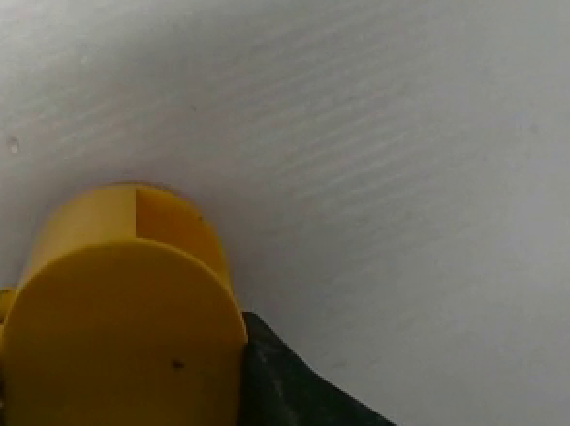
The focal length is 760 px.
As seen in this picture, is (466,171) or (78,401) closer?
(78,401)

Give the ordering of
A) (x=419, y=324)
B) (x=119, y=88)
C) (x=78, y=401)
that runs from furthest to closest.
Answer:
(x=419, y=324) → (x=119, y=88) → (x=78, y=401)

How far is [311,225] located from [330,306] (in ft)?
0.061

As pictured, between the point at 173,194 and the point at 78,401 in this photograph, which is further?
the point at 173,194

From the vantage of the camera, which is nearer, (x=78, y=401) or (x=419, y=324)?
(x=78, y=401)

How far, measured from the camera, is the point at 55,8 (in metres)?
0.136

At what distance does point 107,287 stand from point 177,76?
48 mm

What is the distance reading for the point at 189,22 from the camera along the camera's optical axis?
0.463ft

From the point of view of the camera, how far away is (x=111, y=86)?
0.465 ft

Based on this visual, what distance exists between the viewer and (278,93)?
0.485ft

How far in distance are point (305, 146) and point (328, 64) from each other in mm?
16

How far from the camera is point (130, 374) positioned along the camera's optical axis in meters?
0.118

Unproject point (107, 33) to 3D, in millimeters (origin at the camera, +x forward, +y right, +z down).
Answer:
(139, -33, -33)

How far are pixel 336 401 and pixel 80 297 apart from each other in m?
0.042

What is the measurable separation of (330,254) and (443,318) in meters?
0.029

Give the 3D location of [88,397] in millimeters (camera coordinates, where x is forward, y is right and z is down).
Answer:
(118, -31, 30)

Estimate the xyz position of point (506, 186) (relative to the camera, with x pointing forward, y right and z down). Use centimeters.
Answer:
(16.2, 4.3, -0.5)

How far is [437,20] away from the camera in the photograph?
0.149 metres

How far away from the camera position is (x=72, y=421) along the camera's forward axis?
0.389ft

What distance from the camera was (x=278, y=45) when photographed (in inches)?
5.72

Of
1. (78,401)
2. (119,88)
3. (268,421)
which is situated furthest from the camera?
(119,88)

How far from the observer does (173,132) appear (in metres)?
0.146
